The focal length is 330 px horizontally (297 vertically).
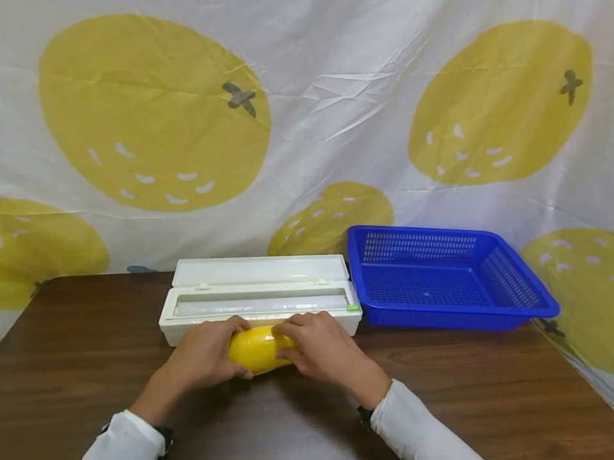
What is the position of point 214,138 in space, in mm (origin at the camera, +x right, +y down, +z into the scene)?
(-145, -158, 511)

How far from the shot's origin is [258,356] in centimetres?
50.6

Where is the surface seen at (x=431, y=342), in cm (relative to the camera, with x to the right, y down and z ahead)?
(23.4, 23.5, 62.4)

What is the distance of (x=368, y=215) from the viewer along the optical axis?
2.452ft

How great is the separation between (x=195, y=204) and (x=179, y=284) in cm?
16.4

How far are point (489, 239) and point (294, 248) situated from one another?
0.44 metres

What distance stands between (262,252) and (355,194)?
24.4cm

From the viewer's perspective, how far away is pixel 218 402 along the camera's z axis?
0.51 m

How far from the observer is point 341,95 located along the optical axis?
50.9 cm

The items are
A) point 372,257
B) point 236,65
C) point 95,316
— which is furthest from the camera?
point 372,257

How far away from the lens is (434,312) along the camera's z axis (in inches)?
24.20

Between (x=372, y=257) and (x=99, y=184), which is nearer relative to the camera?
(x=99, y=184)

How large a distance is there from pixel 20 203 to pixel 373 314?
64.5 centimetres

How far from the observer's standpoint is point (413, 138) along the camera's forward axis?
0.65 metres

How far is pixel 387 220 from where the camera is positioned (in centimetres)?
76.4

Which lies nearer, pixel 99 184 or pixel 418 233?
pixel 99 184

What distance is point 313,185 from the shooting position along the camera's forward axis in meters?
0.61

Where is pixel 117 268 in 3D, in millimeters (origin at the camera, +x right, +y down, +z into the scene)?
(-396, 88, 676)

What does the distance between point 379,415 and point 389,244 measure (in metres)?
0.45

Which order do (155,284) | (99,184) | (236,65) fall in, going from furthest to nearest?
(155,284) → (99,184) → (236,65)

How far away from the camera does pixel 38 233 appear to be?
1.880 ft

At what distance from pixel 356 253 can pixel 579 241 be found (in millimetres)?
398

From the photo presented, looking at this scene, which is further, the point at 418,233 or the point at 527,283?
the point at 418,233
